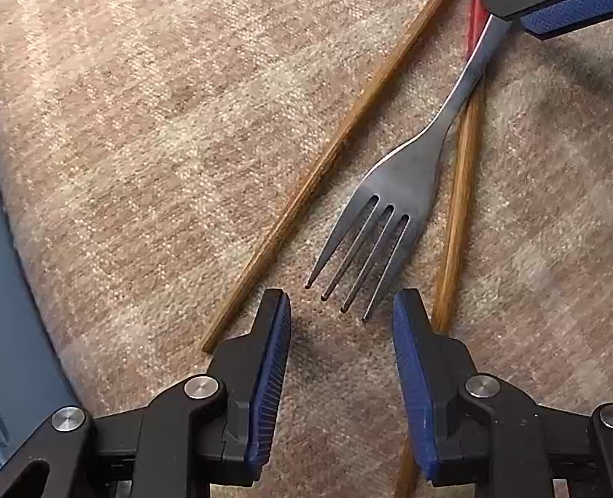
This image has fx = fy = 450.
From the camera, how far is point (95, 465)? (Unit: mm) 72 mm.
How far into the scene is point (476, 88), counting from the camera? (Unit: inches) Roughly 5.5 in from the viewpoint.
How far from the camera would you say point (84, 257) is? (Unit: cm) It's 13.6 cm away.
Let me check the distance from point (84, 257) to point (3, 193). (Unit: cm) Around 5.1 cm.
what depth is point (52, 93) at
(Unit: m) 0.142 m from the camera.
